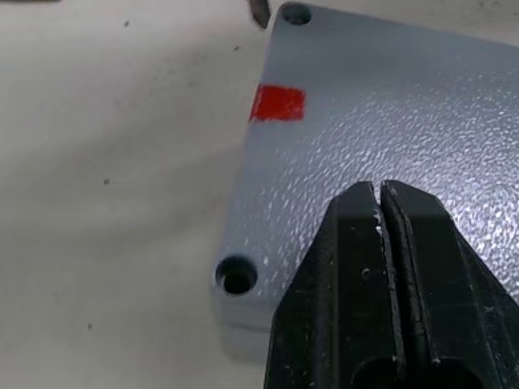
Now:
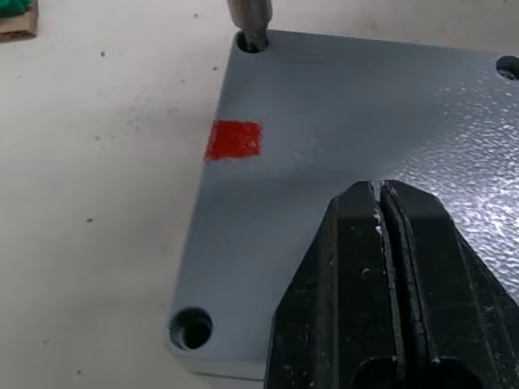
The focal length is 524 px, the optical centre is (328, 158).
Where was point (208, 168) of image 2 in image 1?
[253, 127]
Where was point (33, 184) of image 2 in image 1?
[52, 142]
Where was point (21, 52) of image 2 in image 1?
[44, 14]
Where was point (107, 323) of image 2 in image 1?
[122, 281]
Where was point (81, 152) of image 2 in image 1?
[102, 115]
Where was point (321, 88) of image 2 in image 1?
[364, 61]
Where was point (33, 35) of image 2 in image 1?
out of view
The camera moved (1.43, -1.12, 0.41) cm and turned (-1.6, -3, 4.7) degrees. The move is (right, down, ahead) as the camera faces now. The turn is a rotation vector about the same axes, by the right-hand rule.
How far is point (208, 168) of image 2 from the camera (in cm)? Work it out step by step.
In image 1: (253, 127)
Lens distortion: small
Without the rotation = (253, 127) rotated by (1.6, 3, -4.7) degrees = (278, 118)
Disparity in x = 278 - 208 = 70 px
Pixels from centre = 278 - 328 = -50 px
Depth = (focal length * move right - pixels from centre * move ahead) / disparity = (524 * 1.43 - (-50) * 0.41) / 70 = (749.32 - (-20.5)) / 70 = 769.82 / 70 = 11.0 cm
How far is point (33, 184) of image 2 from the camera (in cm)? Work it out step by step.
In image 1: (52, 142)
Lens distortion: small
Without the rotation = (52, 142) rotated by (1.6, 3, -4.7) degrees = (85, 149)
Disparity in x = 85 - 33 = 52 px
Pixels from centre = 85 - 328 = -243 px
Depth = (focal length * move right - pixels from centre * move ahead) / disparity = (524 * 1.43 - (-243) * 0.41) / 52 = (749.32 - (-99.63)) / 52 = 848.95 / 52 = 16.3 cm
